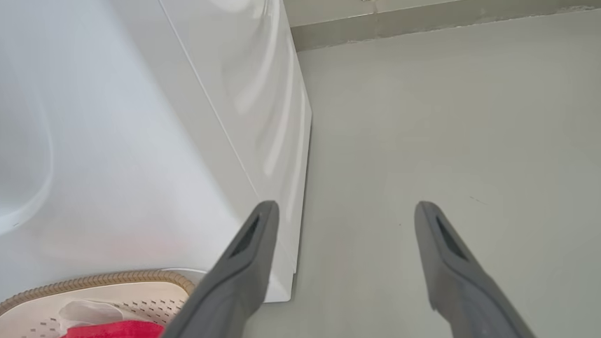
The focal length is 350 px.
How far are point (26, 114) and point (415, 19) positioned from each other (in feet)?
3.064

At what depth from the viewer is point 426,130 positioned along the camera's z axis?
0.648 meters

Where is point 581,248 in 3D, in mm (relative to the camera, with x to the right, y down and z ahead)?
(371, 106, 416)

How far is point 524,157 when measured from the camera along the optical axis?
54.1 centimetres

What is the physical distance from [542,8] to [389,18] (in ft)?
1.418

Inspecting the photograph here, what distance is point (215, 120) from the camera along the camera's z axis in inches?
11.91

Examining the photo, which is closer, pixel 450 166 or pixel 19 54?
pixel 19 54

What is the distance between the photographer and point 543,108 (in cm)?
60.8

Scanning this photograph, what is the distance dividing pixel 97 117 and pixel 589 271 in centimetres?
54.9

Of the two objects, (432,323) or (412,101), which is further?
(412,101)

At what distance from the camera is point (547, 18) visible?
83.5 cm

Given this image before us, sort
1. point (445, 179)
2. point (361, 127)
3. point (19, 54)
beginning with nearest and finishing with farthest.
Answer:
point (19, 54) < point (445, 179) < point (361, 127)

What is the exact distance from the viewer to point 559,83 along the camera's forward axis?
2.108 ft

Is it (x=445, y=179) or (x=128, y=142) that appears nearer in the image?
(x=128, y=142)

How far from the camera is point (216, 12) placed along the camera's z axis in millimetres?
319

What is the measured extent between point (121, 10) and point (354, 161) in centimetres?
48.9

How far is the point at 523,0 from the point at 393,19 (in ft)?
1.193

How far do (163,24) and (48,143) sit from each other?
133mm

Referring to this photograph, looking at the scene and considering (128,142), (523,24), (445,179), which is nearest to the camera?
(128,142)

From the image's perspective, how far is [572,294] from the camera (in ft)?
1.257

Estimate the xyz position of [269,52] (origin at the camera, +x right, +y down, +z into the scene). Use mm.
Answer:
(-42, -162, 474)

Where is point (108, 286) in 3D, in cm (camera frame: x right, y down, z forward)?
(-21.5, 13.2, 41.1)

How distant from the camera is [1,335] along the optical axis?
422mm
